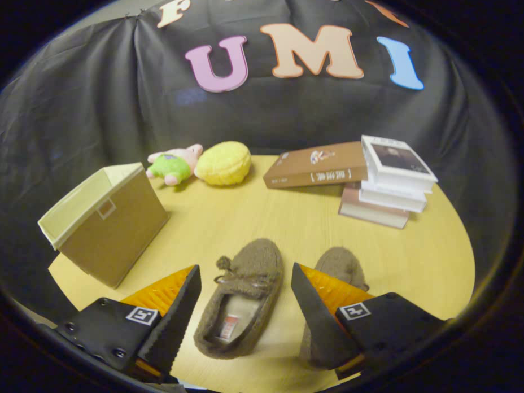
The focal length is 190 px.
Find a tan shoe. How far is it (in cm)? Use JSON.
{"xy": [234, 293], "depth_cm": 19.8}
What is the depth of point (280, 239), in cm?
34.6
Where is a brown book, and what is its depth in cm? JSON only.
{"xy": [332, 163], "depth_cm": 39.4}
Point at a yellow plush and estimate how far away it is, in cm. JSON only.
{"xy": [224, 162], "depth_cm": 48.5}
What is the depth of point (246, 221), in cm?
40.2
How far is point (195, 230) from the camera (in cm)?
40.6
